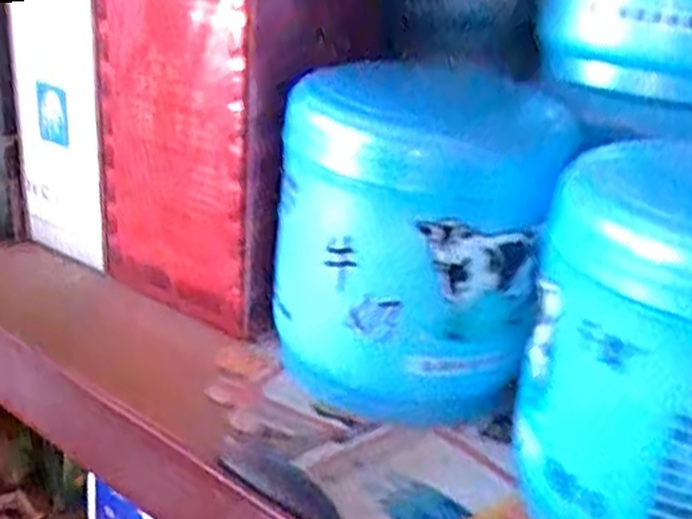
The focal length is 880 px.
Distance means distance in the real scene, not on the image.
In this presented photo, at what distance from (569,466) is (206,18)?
12.5cm

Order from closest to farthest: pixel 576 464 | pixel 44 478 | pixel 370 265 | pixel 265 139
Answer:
pixel 576 464, pixel 370 265, pixel 265 139, pixel 44 478

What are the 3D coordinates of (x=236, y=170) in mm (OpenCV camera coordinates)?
(-26, -21, 208)

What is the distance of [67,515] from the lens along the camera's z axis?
1.214 ft

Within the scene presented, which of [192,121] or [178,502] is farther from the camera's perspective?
[192,121]

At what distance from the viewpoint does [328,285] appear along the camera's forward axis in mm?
189

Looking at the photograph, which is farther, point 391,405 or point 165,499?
point 391,405

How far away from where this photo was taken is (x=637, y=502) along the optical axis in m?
0.148

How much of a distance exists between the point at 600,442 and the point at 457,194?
2.29 inches

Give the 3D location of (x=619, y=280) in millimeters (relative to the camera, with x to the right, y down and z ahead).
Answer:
(45, 3, 147)

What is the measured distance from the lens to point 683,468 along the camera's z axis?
14.2 centimetres

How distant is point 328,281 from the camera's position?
18.8cm

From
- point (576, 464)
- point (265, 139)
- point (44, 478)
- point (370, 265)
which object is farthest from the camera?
point (44, 478)

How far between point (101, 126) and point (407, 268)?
0.343 feet

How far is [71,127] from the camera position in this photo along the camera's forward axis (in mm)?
249

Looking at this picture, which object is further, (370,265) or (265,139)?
(265,139)

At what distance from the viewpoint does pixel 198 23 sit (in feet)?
0.664

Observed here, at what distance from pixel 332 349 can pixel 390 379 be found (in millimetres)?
14

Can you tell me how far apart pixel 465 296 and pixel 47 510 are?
261 millimetres

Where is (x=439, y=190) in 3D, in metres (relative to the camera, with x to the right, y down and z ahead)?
(0.019, -0.014, 0.180)

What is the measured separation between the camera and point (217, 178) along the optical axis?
0.697ft

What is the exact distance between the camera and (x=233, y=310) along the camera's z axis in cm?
22.0
